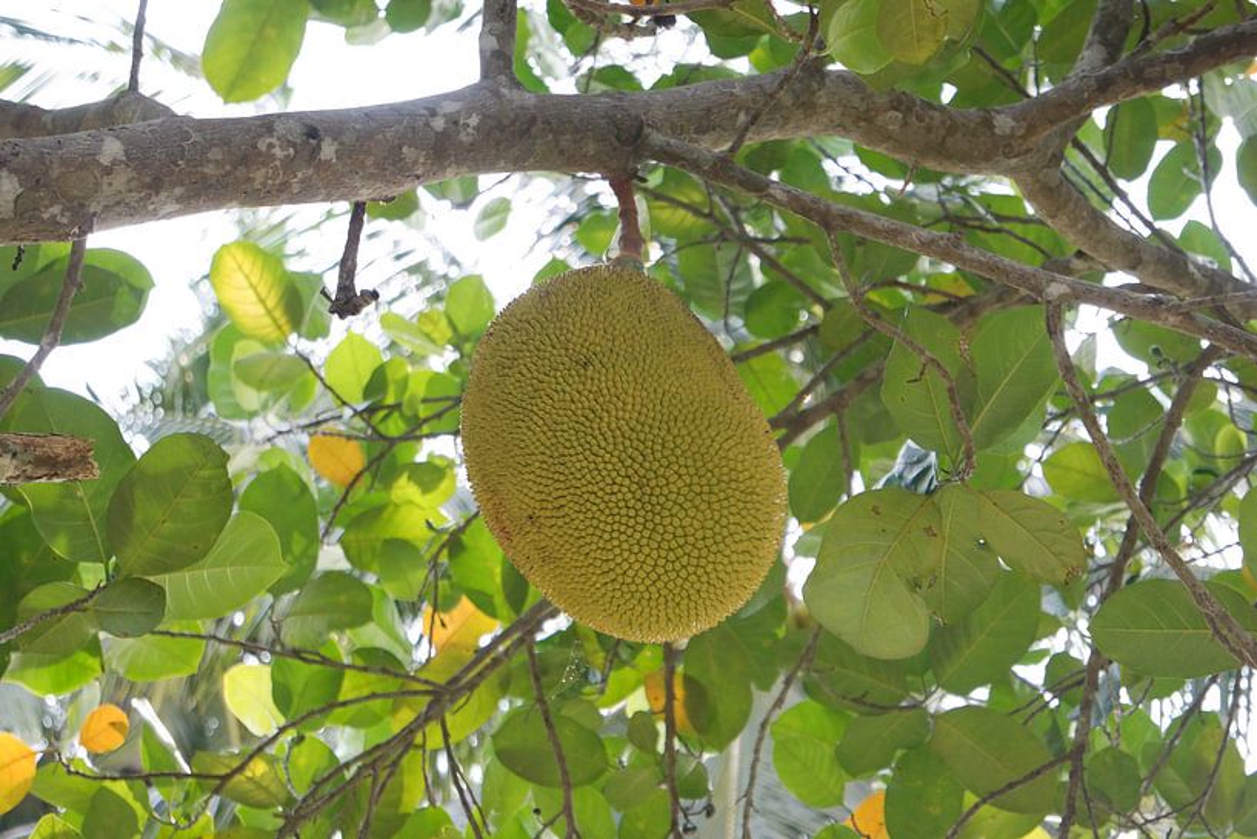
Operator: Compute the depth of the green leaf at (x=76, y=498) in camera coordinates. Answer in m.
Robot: Depth: 1.537 m.
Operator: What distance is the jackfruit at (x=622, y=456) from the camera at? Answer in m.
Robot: Maybe 1.497 m.
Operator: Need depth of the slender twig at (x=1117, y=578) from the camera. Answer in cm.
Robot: It's roughly 179.0 cm from the lens.
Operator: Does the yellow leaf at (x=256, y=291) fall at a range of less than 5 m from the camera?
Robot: Yes
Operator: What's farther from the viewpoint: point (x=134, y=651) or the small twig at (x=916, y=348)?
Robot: Point (x=134, y=651) sits farther back.
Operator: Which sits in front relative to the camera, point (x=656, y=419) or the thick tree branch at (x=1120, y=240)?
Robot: Going with point (x=656, y=419).
